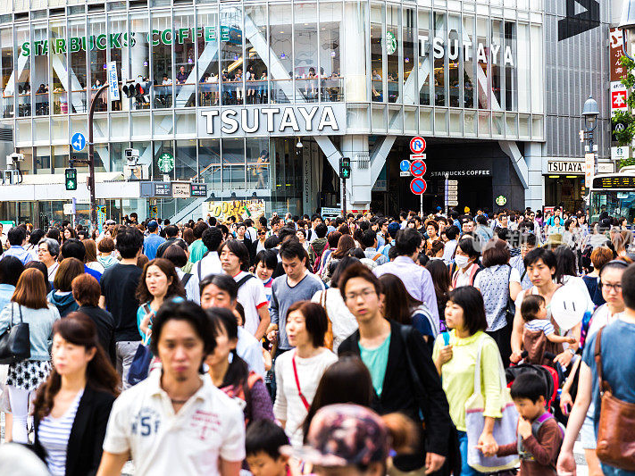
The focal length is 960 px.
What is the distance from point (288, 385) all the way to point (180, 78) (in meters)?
37.2

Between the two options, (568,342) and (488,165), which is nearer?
(568,342)

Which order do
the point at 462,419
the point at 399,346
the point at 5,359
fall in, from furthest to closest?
1. the point at 5,359
2. the point at 462,419
3. the point at 399,346

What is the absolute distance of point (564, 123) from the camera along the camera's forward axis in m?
47.4

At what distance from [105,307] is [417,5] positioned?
3507 cm

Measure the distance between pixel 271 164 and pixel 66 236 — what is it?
22771mm

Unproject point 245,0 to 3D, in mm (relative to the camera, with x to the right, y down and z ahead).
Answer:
(-3073, -10090, 40704)

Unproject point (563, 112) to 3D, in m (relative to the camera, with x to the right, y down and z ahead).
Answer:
(12.14, -6.23, 47.47)

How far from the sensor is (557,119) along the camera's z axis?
47.0m

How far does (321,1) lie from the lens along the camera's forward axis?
1587 inches

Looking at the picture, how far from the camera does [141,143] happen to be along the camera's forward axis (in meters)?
42.1

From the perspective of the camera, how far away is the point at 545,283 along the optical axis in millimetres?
8620

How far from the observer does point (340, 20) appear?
1590 inches

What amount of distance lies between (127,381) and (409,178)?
4215 cm

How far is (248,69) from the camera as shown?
40.5m

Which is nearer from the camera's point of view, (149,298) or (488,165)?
(149,298)

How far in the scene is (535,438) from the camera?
6508 millimetres

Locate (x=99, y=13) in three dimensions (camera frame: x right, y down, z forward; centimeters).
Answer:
(-962, -989, 4226)

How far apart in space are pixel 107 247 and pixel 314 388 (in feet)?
23.6

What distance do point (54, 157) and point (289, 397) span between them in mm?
40679

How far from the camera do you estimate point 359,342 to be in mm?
5181

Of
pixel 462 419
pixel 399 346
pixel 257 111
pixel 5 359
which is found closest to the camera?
pixel 399 346

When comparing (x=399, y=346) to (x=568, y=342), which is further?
(x=568, y=342)
